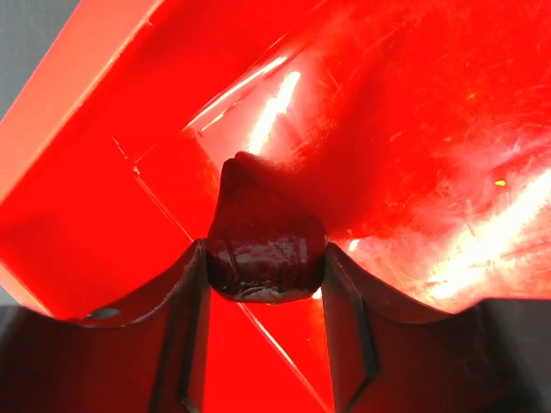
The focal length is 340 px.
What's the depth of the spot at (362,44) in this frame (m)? 0.121 meters.
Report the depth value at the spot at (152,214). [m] 0.178 meters.
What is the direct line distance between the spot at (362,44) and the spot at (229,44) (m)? 0.048 meters.
